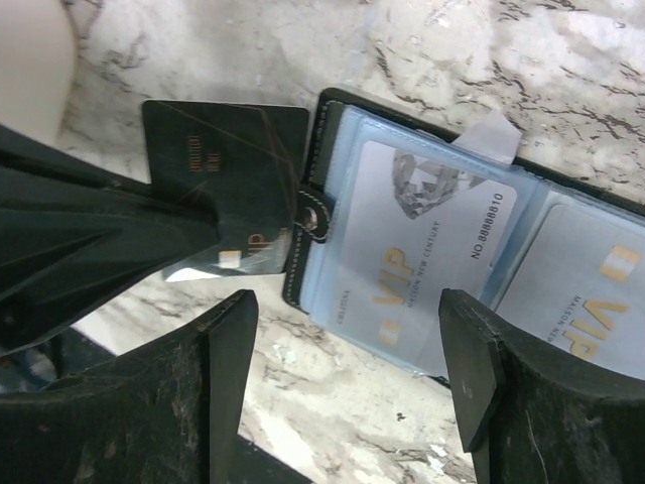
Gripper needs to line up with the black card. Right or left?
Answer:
left
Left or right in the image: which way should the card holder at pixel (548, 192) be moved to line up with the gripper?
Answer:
left
